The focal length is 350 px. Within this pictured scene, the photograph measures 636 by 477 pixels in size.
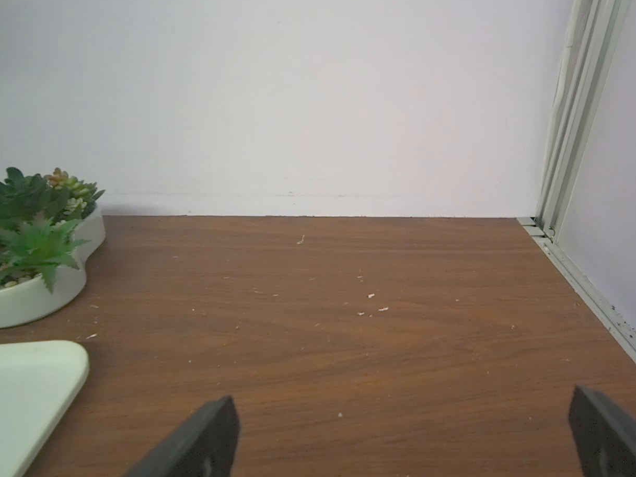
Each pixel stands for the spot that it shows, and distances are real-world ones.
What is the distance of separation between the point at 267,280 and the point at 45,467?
0.19 m

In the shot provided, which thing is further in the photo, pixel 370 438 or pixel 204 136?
pixel 204 136

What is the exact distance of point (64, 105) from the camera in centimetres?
46.4

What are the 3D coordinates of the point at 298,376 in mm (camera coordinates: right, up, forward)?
(-11, -95, 275)

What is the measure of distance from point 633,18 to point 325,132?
1.179 ft

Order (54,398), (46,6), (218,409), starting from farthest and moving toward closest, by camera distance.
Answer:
(46,6) > (54,398) > (218,409)

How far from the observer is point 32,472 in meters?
0.25

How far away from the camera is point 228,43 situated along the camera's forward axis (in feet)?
1.36

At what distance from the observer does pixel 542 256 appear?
14.77 inches

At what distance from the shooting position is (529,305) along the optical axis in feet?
1.03

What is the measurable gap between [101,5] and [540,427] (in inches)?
21.36

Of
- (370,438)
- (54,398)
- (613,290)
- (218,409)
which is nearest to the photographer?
(218,409)

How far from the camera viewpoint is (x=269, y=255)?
1.372 ft

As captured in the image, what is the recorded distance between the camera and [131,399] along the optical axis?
277 mm

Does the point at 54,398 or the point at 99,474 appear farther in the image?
the point at 54,398

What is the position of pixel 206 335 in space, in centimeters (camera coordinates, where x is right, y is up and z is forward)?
(-8.6, -7.4, 32.1)

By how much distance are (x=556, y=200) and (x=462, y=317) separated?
0.25 metres

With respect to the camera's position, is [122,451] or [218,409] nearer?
[218,409]

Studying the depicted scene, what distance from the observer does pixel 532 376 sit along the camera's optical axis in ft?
0.81

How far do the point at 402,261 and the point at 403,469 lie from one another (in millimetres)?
213

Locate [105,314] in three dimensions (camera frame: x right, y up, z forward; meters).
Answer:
(-0.178, -0.060, 0.358)

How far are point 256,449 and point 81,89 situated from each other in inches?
16.52

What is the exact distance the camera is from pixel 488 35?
0.38 metres
